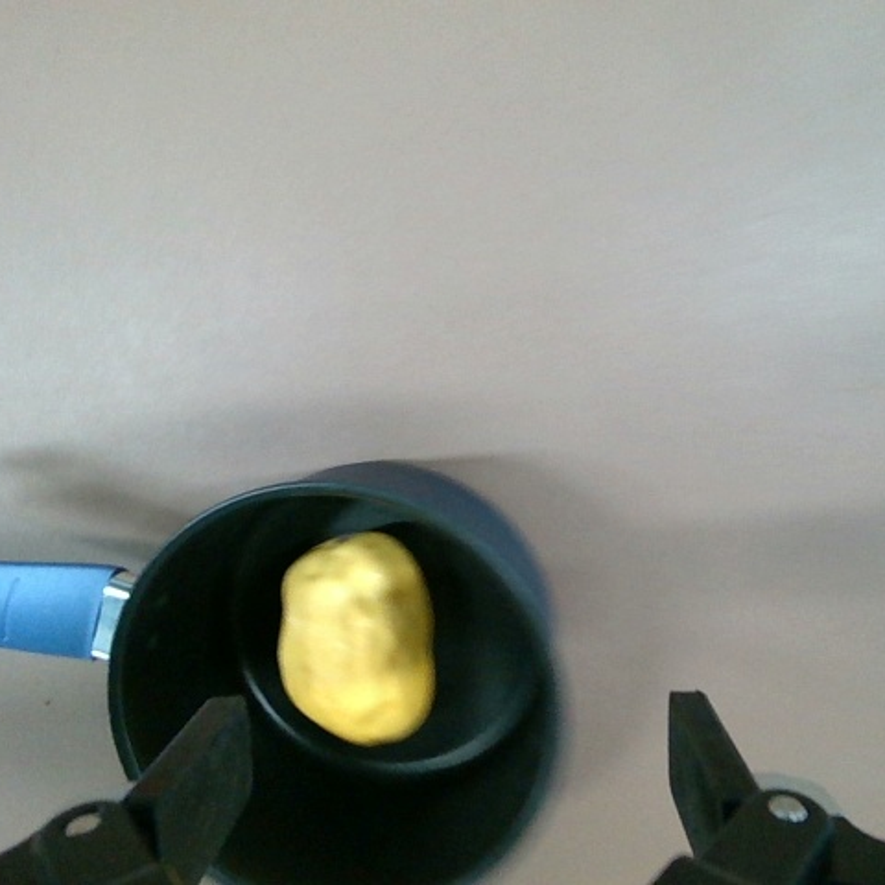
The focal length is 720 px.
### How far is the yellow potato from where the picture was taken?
28.5 cm.

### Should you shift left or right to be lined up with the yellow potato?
Left.

